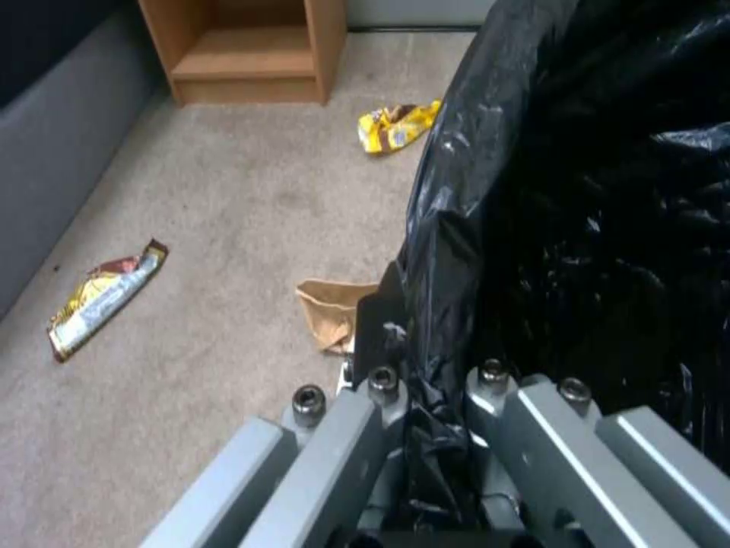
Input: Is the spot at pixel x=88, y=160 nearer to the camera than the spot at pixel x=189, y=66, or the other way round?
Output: the spot at pixel x=88, y=160
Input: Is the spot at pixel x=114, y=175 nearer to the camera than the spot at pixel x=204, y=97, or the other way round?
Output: the spot at pixel x=114, y=175
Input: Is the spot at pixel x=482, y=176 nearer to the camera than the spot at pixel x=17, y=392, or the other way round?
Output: the spot at pixel x=482, y=176
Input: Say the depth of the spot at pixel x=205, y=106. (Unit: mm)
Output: 921 mm
